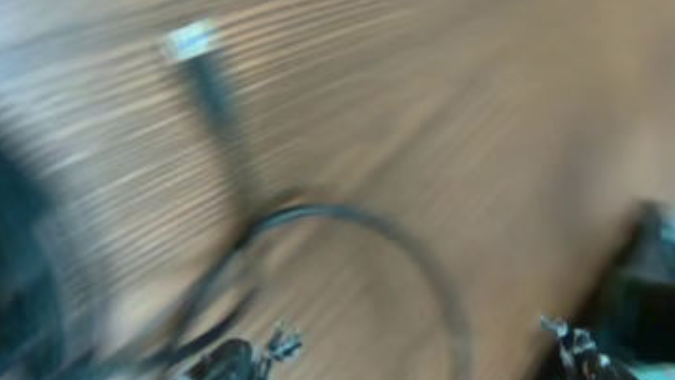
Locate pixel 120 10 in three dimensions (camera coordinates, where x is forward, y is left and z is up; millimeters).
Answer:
(233, 78, 66)

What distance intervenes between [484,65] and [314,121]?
153mm

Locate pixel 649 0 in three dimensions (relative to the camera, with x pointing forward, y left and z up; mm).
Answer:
(611, -334, 203)

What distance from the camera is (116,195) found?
0.230 metres

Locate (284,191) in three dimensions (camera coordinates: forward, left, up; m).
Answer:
(0.279, 0.022, -0.001)

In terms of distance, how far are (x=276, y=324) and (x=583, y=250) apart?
0.297 metres

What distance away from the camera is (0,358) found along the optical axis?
205 mm

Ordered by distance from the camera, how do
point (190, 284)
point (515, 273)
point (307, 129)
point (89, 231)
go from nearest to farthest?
point (89, 231), point (190, 284), point (307, 129), point (515, 273)

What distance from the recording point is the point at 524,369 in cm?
40.4

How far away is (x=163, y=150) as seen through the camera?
24.2 centimetres

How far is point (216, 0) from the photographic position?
0.852 feet

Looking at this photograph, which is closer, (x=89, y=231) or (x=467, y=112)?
(x=89, y=231)

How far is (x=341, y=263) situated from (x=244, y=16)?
12.2 cm

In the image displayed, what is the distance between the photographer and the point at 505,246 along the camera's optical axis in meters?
0.397

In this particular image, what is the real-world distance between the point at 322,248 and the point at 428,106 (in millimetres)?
111

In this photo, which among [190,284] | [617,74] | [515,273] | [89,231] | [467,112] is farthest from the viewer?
[617,74]

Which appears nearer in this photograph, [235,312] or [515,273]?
[235,312]

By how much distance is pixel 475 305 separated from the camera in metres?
0.371

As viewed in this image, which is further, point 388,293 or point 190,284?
point 388,293

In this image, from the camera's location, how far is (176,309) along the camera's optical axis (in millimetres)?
243

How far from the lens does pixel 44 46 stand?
21.6 centimetres

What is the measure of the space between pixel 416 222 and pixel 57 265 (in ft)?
0.596

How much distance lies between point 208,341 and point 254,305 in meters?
0.024
